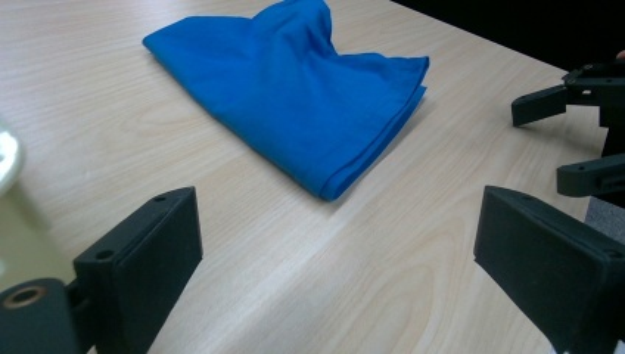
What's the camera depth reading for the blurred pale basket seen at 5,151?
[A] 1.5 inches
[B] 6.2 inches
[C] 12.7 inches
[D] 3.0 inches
D
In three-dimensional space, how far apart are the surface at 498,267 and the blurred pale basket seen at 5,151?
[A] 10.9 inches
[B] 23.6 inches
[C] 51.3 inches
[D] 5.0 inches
D
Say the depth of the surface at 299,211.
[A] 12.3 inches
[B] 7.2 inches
B
